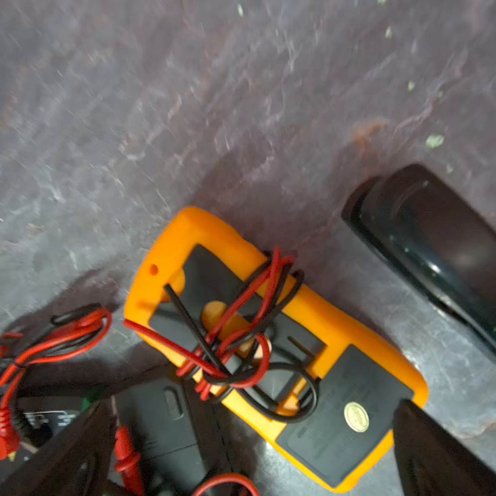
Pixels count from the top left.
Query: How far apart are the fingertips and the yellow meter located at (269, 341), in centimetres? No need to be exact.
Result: 4
